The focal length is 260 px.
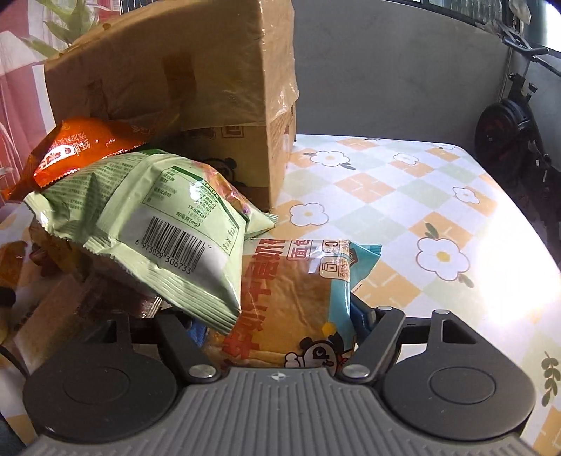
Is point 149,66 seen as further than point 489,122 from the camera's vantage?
No

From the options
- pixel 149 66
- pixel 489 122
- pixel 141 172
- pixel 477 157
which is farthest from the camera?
pixel 477 157

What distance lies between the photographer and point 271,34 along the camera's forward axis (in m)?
0.170

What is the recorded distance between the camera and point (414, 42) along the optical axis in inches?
40.15

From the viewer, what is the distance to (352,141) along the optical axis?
0.421m

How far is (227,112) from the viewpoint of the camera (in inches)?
7.78

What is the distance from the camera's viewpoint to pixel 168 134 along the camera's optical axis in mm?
216

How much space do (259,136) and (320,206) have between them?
0.335ft

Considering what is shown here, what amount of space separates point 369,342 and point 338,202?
0.221 metres

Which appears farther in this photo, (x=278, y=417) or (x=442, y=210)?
(x=442, y=210)

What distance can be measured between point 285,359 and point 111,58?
0.277 m

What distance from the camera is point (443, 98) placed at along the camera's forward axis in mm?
1197

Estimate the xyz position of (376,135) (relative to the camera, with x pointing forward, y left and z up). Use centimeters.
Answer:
(143.0, -58.8, 58.7)

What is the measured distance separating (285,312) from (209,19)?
0.675ft

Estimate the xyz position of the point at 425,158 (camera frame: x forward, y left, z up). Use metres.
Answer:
(0.366, -0.236, 0.120)

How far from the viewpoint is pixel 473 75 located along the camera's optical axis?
41.17 inches

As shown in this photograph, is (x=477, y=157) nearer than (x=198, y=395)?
No

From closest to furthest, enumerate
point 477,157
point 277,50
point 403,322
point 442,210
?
point 403,322, point 277,50, point 442,210, point 477,157

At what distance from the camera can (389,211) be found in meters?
0.262

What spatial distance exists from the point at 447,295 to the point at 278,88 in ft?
0.765

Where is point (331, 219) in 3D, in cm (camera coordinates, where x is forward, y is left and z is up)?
(25.7, -5.2, 1.3)

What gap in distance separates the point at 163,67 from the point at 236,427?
0.239 meters

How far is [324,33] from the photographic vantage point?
1.067 meters
